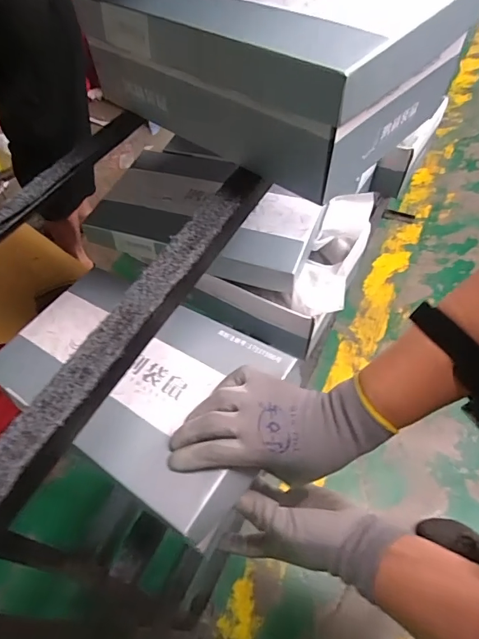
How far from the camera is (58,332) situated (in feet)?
1.658

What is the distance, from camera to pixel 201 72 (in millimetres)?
337

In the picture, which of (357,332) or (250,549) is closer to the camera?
(250,549)

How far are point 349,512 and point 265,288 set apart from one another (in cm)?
26.6

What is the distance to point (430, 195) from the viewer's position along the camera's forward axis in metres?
1.938

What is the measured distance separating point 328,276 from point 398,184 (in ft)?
1.120

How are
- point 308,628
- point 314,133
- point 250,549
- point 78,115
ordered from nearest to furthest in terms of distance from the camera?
point 314,133 < point 250,549 < point 308,628 < point 78,115

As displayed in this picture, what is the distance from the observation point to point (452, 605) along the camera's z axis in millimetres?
322

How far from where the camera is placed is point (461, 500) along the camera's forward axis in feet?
3.942

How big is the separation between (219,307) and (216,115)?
0.299 meters

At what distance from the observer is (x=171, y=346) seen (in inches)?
18.30

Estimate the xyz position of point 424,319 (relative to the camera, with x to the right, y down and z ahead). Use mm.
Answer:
(156, -2, 366)

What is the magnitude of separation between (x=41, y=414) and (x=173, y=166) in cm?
50.5

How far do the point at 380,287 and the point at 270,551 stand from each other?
51.01 inches

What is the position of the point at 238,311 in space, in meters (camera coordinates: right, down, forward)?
(-0.002, -0.012, 0.595)

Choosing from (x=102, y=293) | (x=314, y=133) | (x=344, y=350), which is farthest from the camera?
(x=344, y=350)

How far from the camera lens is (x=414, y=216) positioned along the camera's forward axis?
183.3cm

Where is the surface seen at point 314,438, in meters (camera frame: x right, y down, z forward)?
(0.063, 0.100, 0.369)

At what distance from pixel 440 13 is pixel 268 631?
3.979ft

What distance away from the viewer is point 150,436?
406 millimetres

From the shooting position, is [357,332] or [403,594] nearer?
[403,594]

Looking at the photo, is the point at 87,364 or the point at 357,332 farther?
the point at 357,332

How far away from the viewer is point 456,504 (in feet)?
3.927
